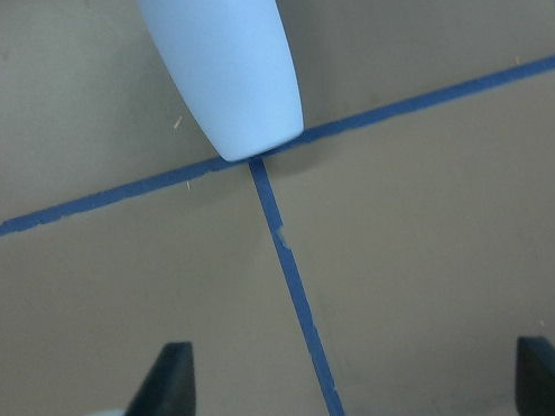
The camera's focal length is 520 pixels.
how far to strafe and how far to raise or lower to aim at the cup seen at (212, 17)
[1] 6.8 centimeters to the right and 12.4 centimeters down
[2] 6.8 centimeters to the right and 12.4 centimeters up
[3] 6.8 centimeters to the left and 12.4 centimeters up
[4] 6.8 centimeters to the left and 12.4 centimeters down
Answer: 3
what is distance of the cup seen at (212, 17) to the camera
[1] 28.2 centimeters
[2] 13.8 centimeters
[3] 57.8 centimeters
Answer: 1
